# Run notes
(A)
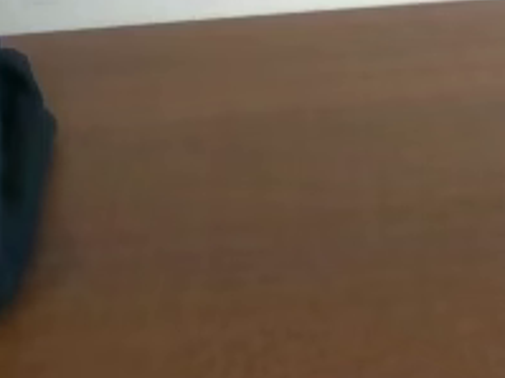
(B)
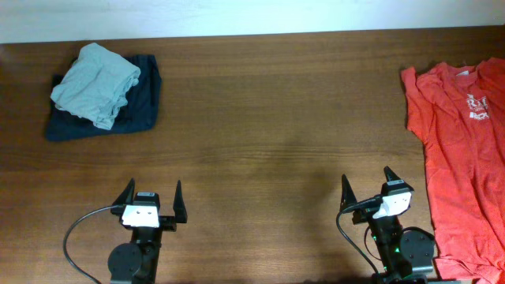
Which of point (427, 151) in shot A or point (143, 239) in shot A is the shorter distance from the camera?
point (143, 239) in shot A
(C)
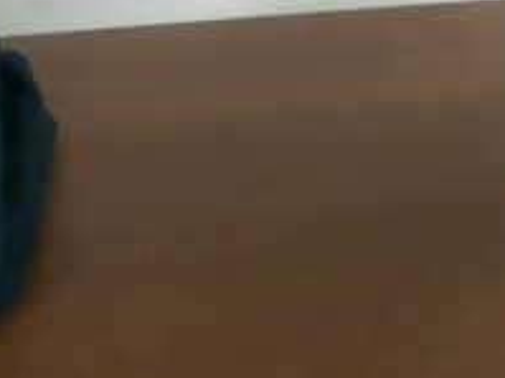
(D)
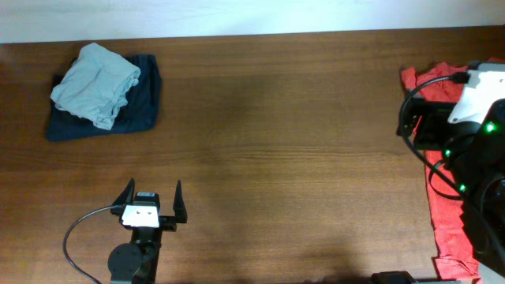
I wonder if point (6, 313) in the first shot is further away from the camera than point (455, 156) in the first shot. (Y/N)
N
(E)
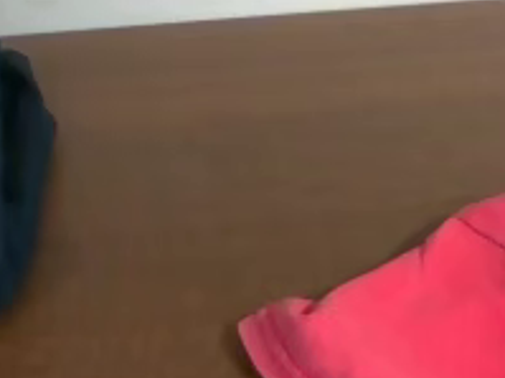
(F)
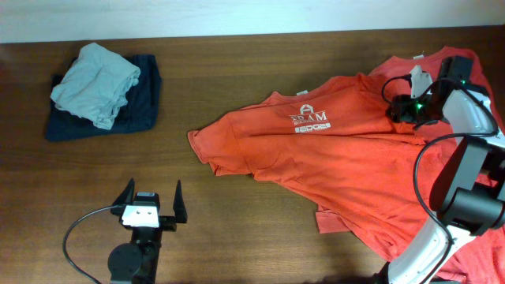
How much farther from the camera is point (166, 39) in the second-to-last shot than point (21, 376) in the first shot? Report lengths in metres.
0.267
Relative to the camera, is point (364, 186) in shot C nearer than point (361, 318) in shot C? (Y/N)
N
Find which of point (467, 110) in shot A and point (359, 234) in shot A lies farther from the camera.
point (467, 110) in shot A
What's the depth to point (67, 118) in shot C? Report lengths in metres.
0.499
